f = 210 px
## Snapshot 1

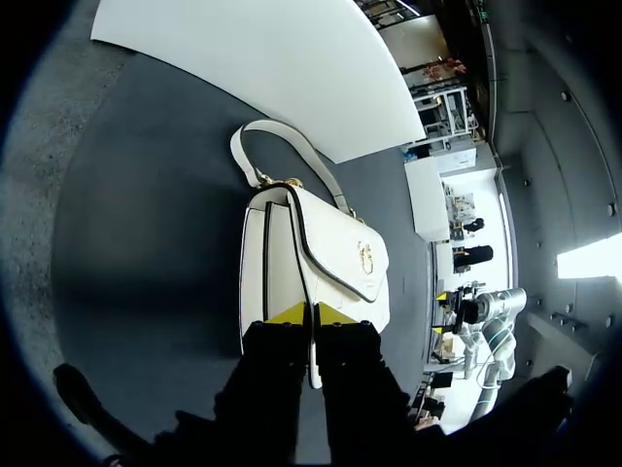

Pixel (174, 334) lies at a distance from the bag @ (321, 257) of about 12.0 cm.
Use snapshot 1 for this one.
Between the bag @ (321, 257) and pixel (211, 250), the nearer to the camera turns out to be the bag @ (321, 257).
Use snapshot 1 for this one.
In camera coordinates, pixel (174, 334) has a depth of 11.1 cm.
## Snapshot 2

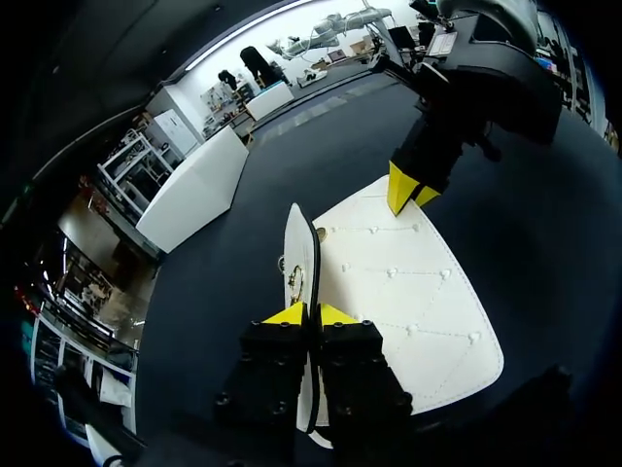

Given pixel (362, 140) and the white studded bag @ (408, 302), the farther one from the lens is pixel (362, 140).
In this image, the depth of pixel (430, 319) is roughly 10.1 cm.
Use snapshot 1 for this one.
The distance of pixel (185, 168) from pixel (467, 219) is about 588.9 cm.
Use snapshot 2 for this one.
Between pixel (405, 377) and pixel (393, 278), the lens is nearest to pixel (405, 377).
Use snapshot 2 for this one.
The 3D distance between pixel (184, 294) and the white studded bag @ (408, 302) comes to 41.9 cm.
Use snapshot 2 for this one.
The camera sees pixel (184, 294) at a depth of 36.1 cm.
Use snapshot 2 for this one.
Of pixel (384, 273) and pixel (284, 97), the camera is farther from pixel (284, 97).
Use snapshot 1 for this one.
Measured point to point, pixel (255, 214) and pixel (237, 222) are 3.0 cm apart.
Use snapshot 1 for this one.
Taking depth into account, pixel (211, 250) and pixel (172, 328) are 6.9 cm apart.
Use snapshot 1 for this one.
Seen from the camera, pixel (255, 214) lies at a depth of 14.9 cm.
